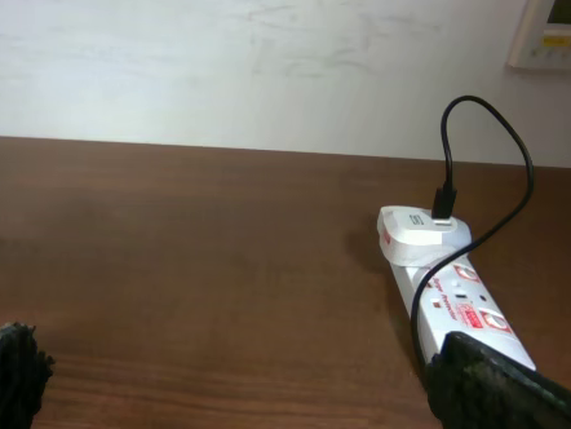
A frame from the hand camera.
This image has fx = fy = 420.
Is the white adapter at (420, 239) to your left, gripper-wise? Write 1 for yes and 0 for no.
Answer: 0
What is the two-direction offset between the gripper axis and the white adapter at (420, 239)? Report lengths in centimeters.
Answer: 14.7 cm right, 10.5 cm down
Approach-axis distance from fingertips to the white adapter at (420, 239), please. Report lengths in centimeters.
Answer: about 22.7 cm
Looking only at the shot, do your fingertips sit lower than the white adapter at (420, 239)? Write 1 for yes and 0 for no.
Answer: 1
